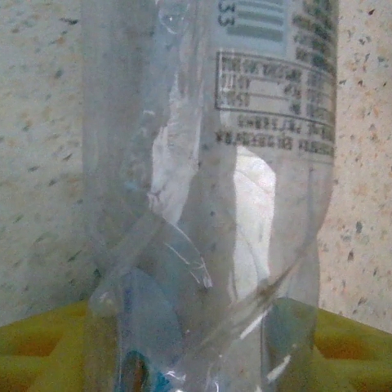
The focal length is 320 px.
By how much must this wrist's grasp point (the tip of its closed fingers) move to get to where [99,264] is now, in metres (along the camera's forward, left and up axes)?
(0.007, 0.028, 0.012)

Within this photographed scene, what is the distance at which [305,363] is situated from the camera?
0.062 metres

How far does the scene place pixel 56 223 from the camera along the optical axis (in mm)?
97

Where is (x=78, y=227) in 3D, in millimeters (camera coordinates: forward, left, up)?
(99, 37, -10)

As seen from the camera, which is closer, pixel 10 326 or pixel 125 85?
pixel 10 326

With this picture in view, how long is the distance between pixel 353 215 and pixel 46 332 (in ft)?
0.368

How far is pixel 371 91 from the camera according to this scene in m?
0.126

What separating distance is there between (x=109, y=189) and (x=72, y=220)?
0.050ft

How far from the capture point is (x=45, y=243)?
0.317 ft

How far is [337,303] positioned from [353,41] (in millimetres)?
101

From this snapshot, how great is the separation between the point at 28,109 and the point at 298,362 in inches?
3.87

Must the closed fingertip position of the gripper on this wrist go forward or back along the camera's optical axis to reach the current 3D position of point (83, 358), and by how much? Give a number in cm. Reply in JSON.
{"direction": "back", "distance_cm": 2.7}

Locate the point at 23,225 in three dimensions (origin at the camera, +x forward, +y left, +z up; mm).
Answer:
(95, 53, -9)

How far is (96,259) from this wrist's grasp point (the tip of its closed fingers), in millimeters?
33

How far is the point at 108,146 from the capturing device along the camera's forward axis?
0.099 meters

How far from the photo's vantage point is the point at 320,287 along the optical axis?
12.1 centimetres

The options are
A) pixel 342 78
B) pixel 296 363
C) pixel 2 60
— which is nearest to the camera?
pixel 296 363

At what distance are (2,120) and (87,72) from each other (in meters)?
0.029

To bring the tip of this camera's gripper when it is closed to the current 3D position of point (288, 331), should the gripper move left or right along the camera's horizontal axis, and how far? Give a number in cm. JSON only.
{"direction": "right", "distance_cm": 2.2}

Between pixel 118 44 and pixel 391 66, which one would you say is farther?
pixel 391 66

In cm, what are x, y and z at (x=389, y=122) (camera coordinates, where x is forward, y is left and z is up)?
(12.8, -7.7, 2.9)

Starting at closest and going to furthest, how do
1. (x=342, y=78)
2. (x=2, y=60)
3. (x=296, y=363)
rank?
(x=296, y=363) → (x=2, y=60) → (x=342, y=78)

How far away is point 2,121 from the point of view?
0.304 ft

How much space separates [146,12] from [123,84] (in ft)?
0.080

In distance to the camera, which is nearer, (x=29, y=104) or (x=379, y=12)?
(x=29, y=104)

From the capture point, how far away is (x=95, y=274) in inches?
3.96

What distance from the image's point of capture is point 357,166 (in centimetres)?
12.5
